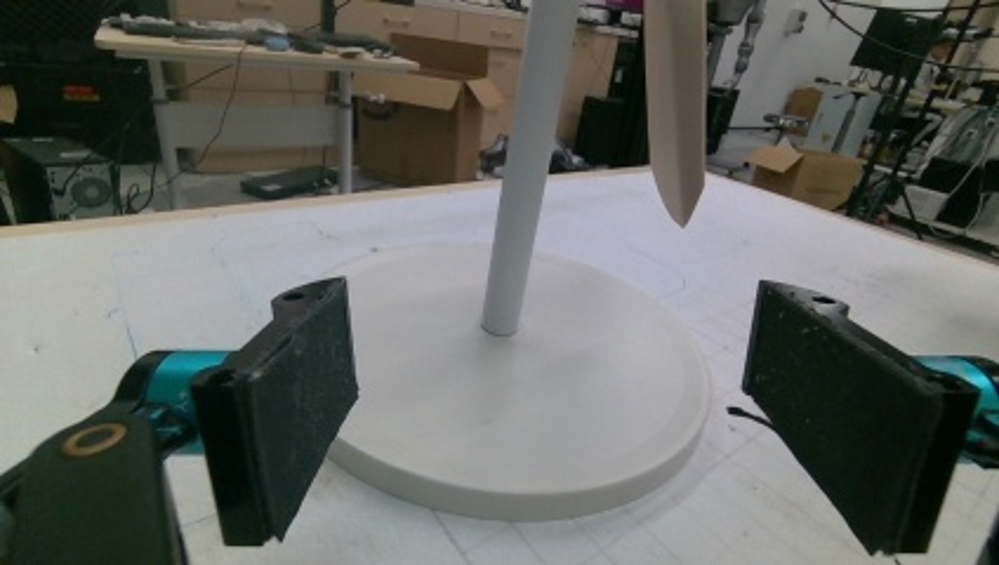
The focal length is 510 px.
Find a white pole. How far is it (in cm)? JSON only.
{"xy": [543, 118], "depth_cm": 20.7}
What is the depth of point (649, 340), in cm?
26.9
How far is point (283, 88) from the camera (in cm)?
221.2
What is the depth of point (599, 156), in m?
3.29
